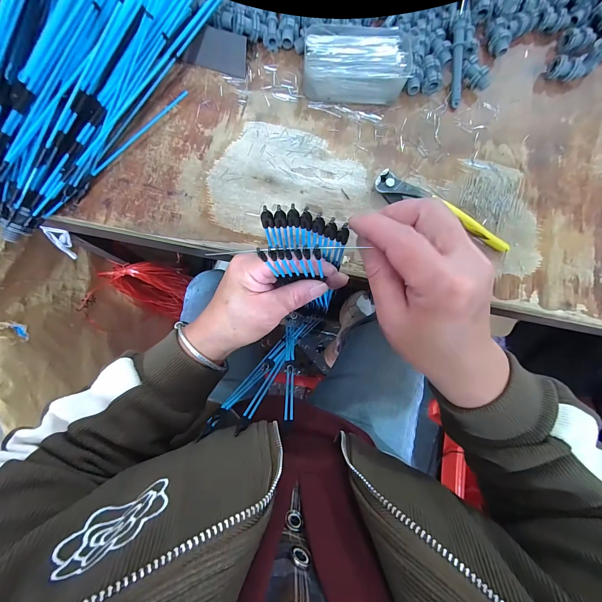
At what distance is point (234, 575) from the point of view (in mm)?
118

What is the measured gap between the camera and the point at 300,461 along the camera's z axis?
0.702ft

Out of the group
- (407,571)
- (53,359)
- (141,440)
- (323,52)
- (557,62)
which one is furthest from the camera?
(53,359)

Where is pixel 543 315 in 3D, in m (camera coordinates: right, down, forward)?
(0.281, 0.017, 0.333)

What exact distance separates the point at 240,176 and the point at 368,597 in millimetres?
356

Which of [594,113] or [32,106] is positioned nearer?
[32,106]

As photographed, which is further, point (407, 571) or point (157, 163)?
point (157, 163)

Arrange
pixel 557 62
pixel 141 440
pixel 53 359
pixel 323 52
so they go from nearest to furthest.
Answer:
pixel 141 440 < pixel 323 52 < pixel 557 62 < pixel 53 359

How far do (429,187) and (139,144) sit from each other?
34.0cm

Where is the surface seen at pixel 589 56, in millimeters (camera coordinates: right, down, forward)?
(387, -327, 384)

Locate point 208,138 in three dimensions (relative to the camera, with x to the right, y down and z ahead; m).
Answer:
(-0.107, -0.189, 0.333)

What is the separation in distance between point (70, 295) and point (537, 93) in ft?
2.487

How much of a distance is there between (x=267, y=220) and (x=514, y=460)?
228mm

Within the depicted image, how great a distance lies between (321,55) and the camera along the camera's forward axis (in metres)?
0.322

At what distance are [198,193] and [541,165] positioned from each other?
0.424 metres

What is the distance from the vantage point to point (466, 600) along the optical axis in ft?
0.395

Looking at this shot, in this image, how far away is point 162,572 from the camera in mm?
110

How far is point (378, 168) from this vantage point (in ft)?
1.123

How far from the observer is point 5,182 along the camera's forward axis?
0.268 meters

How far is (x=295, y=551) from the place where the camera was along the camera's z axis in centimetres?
14.5

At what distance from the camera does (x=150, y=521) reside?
0.482 ft

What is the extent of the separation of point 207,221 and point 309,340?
2.739 feet

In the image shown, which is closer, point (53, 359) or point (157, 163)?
point (157, 163)
